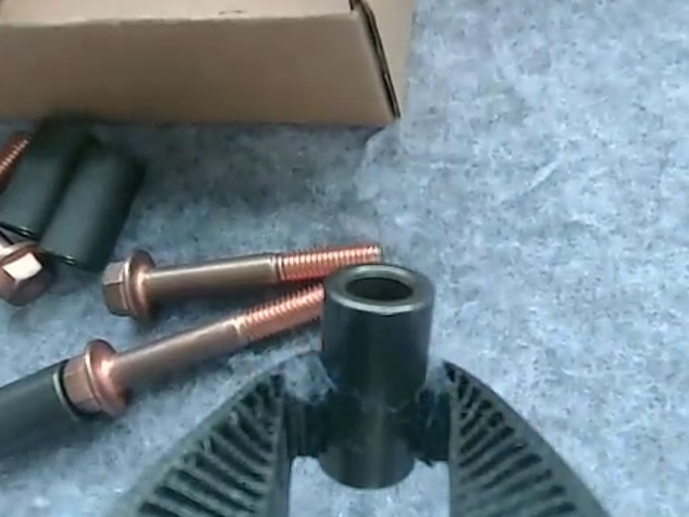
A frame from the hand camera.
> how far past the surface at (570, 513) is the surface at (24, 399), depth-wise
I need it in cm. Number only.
9.5
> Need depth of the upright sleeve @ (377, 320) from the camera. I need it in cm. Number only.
10.3
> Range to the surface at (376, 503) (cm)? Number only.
16.5
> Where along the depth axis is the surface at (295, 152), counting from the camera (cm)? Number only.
20.2
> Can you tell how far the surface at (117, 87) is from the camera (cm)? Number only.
19.6
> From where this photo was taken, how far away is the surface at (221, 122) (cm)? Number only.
21.1
